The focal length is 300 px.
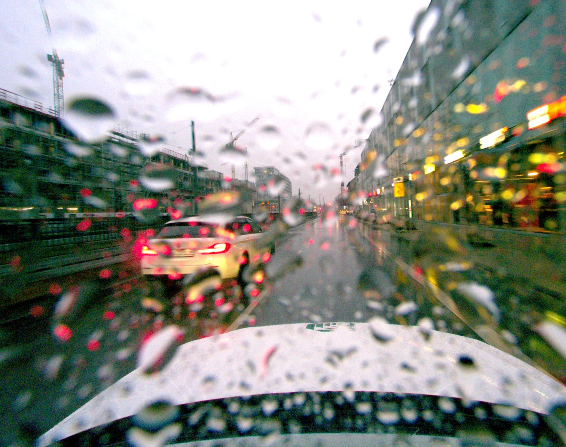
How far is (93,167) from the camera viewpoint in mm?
64927

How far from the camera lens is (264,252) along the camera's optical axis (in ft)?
25.8

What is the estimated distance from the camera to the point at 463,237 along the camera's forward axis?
10599 mm

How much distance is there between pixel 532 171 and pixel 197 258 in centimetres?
2127

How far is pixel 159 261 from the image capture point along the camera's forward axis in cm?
520

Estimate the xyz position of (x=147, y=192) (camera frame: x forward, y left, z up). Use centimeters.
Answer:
(517, 212, 51)

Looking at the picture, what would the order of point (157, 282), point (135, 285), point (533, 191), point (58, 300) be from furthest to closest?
point (533, 191) → point (58, 300) → point (135, 285) → point (157, 282)

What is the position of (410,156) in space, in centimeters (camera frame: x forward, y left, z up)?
(1796, -817, 421)

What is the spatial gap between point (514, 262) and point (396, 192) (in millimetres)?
12162

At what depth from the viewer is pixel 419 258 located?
18112 millimetres

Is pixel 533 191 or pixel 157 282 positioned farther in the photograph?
pixel 533 191

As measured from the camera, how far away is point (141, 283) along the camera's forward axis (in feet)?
16.9

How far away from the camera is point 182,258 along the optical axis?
5216 millimetres

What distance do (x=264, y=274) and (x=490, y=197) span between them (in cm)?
1338

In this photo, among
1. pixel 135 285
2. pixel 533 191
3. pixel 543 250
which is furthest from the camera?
pixel 533 191

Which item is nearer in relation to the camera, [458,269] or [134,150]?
[458,269]

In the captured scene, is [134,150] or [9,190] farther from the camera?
[134,150]

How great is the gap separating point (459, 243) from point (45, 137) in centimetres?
1664

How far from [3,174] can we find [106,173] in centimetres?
1993

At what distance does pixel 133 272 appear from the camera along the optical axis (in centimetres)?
527

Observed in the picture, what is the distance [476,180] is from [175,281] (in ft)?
58.2

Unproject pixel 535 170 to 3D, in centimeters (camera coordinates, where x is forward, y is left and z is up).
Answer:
(1665, -1597, 328)

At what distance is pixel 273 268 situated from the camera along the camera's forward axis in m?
8.04
